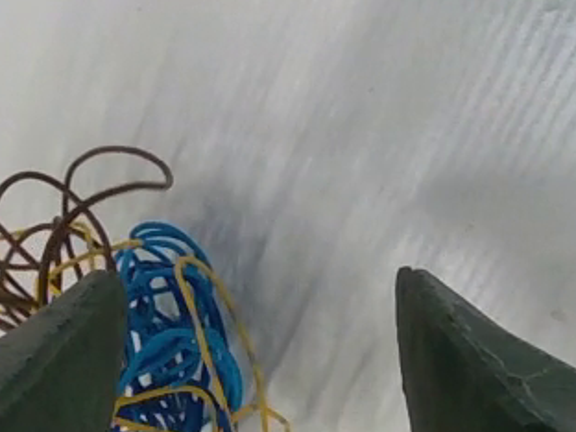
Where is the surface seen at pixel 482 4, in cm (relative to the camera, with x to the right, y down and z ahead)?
(4.4, -4.8, 18.0)

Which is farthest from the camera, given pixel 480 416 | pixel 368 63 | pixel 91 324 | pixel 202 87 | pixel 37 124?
pixel 37 124

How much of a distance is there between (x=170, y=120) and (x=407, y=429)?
0.362 feet

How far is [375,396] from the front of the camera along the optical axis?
210 mm

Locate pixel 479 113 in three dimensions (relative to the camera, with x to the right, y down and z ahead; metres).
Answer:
(0.044, -0.024, 0.184)

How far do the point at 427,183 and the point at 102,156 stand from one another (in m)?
0.11

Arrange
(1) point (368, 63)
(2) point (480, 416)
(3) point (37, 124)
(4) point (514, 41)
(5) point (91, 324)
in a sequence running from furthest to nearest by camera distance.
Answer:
(3) point (37, 124) > (1) point (368, 63) > (4) point (514, 41) > (5) point (91, 324) > (2) point (480, 416)

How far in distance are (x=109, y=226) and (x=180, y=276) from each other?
5.4cm

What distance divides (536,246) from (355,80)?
6.0cm

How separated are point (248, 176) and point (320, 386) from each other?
61mm

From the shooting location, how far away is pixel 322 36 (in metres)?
0.20

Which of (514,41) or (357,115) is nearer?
(514,41)

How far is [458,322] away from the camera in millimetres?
113

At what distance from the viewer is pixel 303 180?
0.701ft

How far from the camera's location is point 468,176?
7.38 inches

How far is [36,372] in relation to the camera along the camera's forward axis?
95 mm

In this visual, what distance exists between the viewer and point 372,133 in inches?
7.88

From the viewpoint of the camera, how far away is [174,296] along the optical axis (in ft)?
0.72

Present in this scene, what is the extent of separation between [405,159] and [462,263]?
0.093 feet

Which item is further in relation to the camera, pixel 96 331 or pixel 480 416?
pixel 96 331

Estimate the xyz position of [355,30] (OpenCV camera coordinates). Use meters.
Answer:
(0.017, -0.047, 0.199)

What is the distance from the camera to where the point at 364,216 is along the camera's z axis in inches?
8.06
